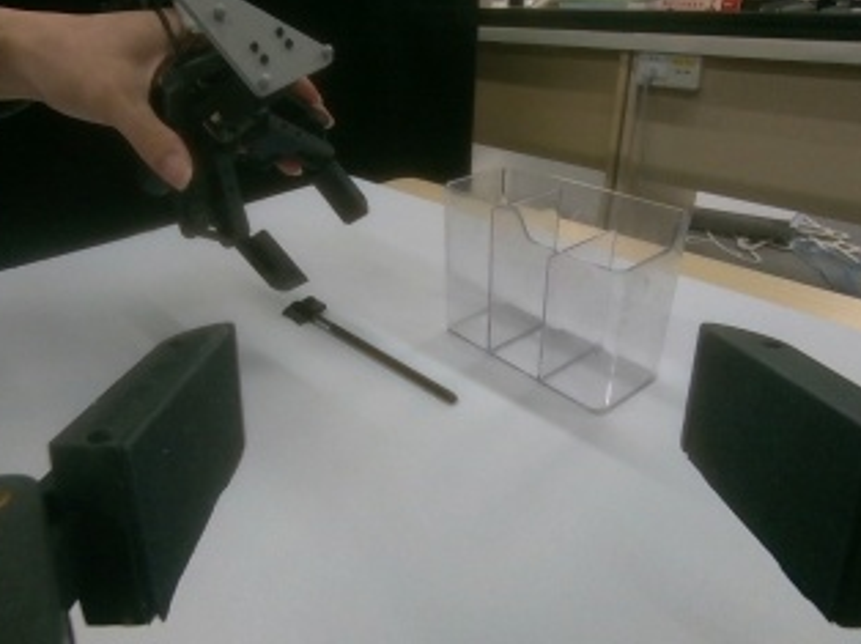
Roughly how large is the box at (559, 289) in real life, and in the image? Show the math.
Real size ≈ 13.1 cm
Edge pixels: (448, 262), (666, 316)
Size in the image = √((666 - 448)² + (316 - 262)²) = 225 px
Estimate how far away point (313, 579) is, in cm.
24.0
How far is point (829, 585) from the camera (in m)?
0.073
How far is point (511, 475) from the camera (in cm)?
28.6
